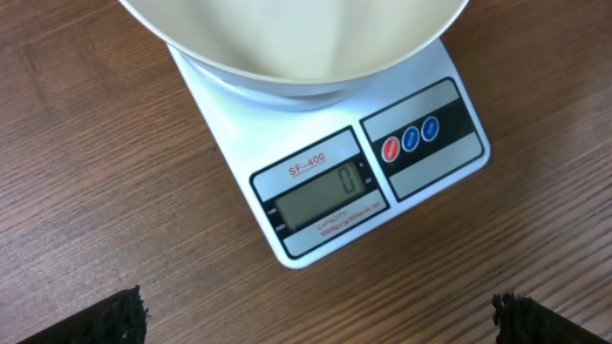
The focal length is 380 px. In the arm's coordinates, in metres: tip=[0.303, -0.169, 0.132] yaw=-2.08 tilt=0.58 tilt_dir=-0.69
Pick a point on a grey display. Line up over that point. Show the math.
Grey display: at (338, 187)
Going straight down, the gripper lands at: (301, 261)
Offset right in the picture ≈ 0.020 m
Offset up in the picture ≈ 0.043 m
Picture right, in the arm's axes = (cos(yaw), sin(yaw)) = (cos(-2.08), sin(-2.08)) = (-0.487, -0.873)
Picture up, in the arm's axes = (-sin(yaw), cos(yaw)) = (0.873, -0.487)
Move = offset right × picture right + offset up × picture up = 0.020 × (-0.487, -0.873) + 0.043 × (0.873, -0.487) = (0.028, -0.038) m
New position = tip + move = (0.303, -0.169) + (0.028, -0.038) = (0.331, -0.207) m
Distance to move = √(0.028² + (-0.038)²) = 0.047 m
Lined up before moving (within 0.02 m)? 0.047 ≥ 0.02, so no
